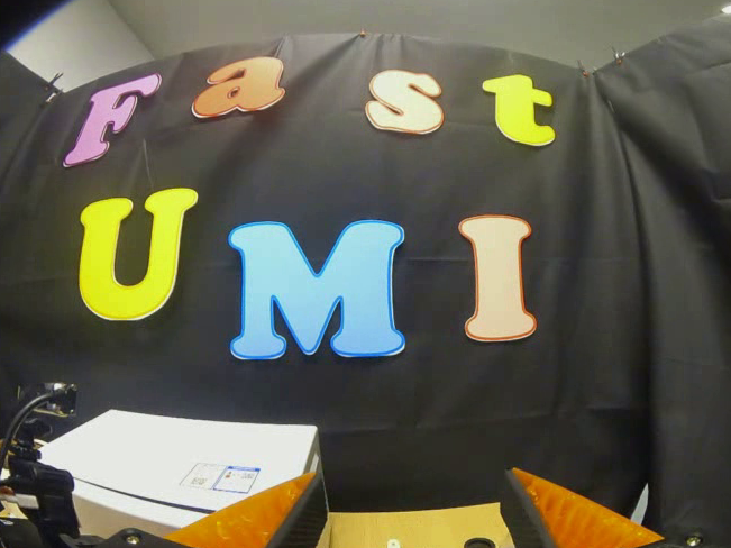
Please compare the microwave at pixel column 179, row 466 and point column 307, row 307 and say which is nearer to the camera.

microwave at pixel column 179, row 466

Please compare point column 679, row 463 and point column 252, row 103 and say which is nearer to the camera.

point column 679, row 463

Depth reading at point column 275, row 394, in centimetres?

64.5

What's the camera's distance to point column 595, row 396, in centimetres?

62.7

How far into the scene is point column 492, row 456, counting from the camera, in centimetres?

63.9

What depth does the camera see point column 216, row 288 at, in centimetres?

66.7

how far between the microwave at pixel column 179, row 466 and point column 275, row 394
Use centimetres.

31.3

